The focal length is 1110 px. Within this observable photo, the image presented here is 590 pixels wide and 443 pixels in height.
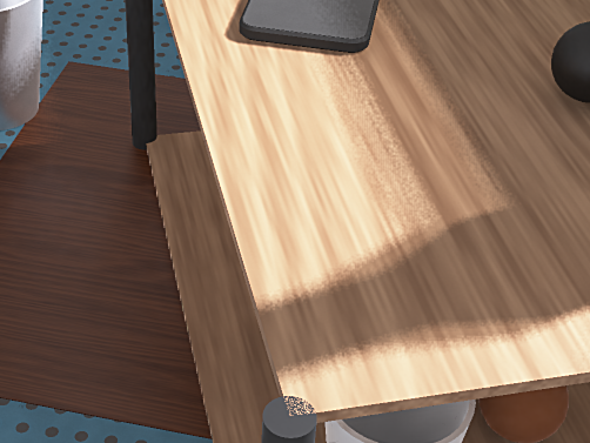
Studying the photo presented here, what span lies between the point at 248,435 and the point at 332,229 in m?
0.196

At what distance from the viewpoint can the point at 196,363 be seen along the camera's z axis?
2.168 ft

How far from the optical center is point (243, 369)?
65.9cm

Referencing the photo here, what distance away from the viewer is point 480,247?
46.5 cm

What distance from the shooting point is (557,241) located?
471mm

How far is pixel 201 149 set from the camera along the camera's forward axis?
828mm

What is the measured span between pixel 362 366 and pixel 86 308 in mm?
330

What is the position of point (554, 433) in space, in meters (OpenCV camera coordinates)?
(0.142, 0.116, 0.613)

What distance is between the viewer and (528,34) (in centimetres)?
60.6

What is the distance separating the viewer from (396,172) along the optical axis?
1.650 feet

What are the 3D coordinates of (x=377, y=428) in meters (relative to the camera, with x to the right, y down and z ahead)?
(0.044, 0.109, 0.589)

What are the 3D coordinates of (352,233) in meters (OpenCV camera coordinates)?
(0.024, 0.005, 0.468)

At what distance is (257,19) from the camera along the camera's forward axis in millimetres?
588

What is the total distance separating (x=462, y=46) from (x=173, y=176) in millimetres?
280

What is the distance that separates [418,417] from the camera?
22.74 inches
